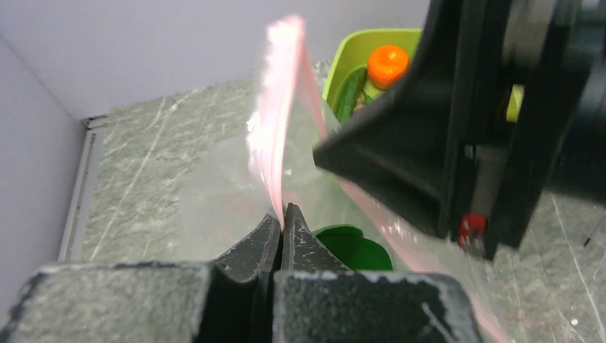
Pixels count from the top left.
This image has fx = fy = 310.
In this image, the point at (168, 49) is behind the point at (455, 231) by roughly 45.9cm.
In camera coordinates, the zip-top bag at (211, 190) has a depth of 49.7cm.
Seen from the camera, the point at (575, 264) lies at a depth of 38.4cm.
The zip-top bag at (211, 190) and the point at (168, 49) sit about 29.0cm from each other.
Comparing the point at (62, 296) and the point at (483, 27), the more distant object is the point at (483, 27).
